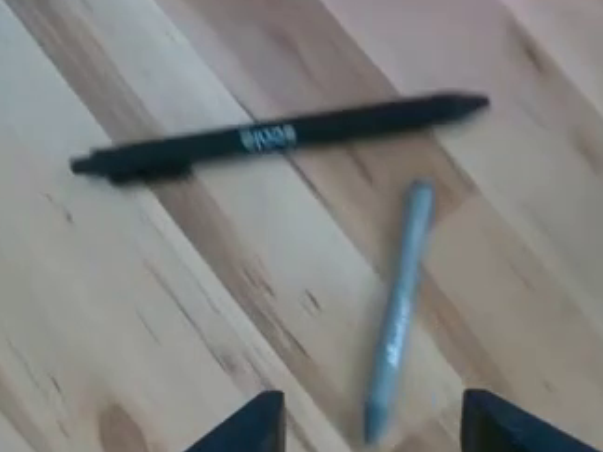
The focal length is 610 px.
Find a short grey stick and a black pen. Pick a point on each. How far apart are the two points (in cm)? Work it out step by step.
Short grey stick: at (391, 311), depth: about 20.0 cm
Black pen: at (278, 132), depth: about 20.3 cm
Difference across the image: about 7.1 cm
Depth difference = 20.3 - 20.0 = 0.3 cm
Total distance = sqrt(difference across the image^2 + depth difference^2) = sqrt(7.1^2 + 0.3^2) = 7.1 cm
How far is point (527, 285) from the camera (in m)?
0.197
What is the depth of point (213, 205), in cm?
21.4
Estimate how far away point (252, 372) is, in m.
0.211
